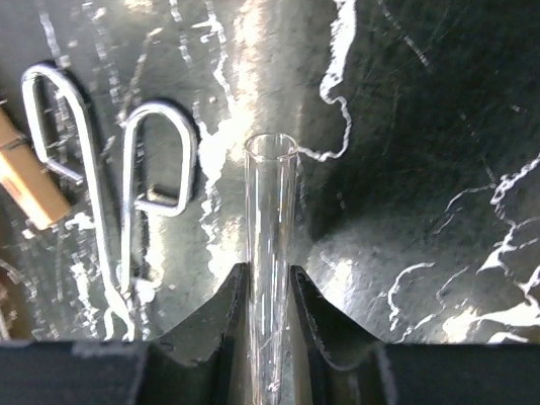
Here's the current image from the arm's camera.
From the camera's point of view, is the spot at pixel (x=430, y=90) more than 6 cm away?
=> yes
Can you measure the spot at pixel (x=315, y=115) to the spot at pixel (x=522, y=232)? I need it in cm. Use a full sentence.
=> From the spot at pixel (x=315, y=115) to the spot at pixel (x=522, y=232) it is 7.2 cm.
So how far away from us is the spot at pixel (x=522, y=232) in this picture? I need it in cm. Use a full sentence.
=> Relative to the camera, the spot at pixel (x=522, y=232) sits at a depth of 11.8 cm.
Give me the range from the camera to the spot at pixel (x=315, y=115). I need it in cm. Use a full sentence.
=> The spot at pixel (x=315, y=115) has a depth from the camera of 12.3 cm.
